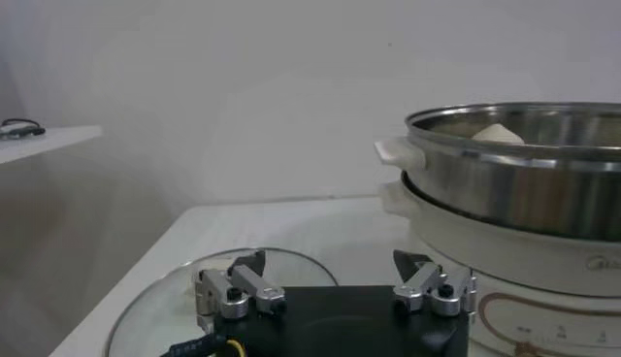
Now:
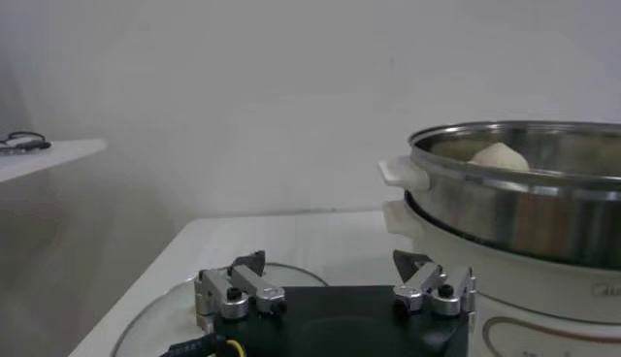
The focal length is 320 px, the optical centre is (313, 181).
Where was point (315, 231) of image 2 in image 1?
[313, 217]
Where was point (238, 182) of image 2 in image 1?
[235, 169]
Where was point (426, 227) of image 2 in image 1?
[423, 206]
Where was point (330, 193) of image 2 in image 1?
[328, 179]
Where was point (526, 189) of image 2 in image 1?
[523, 163]
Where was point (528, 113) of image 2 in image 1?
[527, 97]
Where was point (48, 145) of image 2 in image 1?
[42, 131]
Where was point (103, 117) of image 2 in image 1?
[98, 104]
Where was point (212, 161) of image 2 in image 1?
[209, 148]
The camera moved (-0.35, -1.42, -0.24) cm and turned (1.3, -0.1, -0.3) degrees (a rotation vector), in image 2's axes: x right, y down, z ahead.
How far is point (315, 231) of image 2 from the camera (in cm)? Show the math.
In image 1: (313, 217)
Lens distortion: small
Corrected for the turn = (313, 217) rotated by (-1.3, 0.1, 0.3) degrees = (313, 224)
Disparity in y = 224 - 231 = -7 px, too small to triangulate
Depth: about 66.0 cm
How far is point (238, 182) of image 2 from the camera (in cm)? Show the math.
In image 1: (235, 169)
Lens distortion: small
Corrected for the turn = (235, 169) rotated by (-1.3, 0.1, 0.3) degrees = (236, 176)
Disparity in y = 176 - 182 = -6 px, too small to triangulate
Depth: about 72.9 cm
